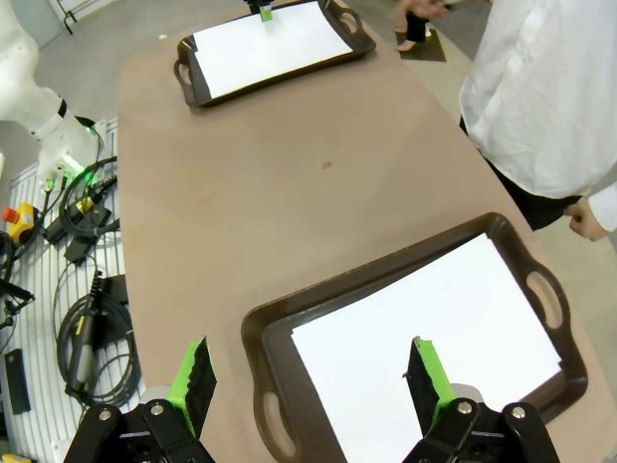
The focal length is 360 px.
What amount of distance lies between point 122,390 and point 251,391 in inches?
12.57

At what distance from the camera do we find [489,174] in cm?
51.4

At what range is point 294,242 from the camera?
503mm

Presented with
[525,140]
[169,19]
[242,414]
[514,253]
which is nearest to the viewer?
[242,414]

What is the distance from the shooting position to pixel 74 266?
698 mm

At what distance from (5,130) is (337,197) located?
331.1 centimetres

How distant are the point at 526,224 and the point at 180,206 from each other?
21.27 inches

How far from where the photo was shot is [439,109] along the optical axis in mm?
585

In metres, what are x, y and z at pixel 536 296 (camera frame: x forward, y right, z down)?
(0.413, 0.309, 0.086)

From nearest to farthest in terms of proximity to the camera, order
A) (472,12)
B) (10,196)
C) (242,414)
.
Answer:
(242,414) < (10,196) < (472,12)

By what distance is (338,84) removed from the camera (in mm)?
639

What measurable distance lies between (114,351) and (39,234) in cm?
42.6

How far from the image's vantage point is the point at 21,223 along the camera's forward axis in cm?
70.8

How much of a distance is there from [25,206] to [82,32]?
11.048ft

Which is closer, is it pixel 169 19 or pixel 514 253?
pixel 514 253

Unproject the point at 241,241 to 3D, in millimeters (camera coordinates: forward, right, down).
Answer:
(514, -97, 14)

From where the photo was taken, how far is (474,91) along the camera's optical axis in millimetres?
628

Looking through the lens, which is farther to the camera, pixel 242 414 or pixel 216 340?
pixel 216 340

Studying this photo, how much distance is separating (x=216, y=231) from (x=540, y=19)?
0.61 metres

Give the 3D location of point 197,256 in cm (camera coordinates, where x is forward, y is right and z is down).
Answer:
(51.2, -16.4, 3.6)

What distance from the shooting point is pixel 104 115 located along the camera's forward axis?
204.6 cm

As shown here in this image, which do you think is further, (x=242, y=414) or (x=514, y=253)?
(x=514, y=253)

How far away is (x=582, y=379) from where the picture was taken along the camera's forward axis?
0.34 m
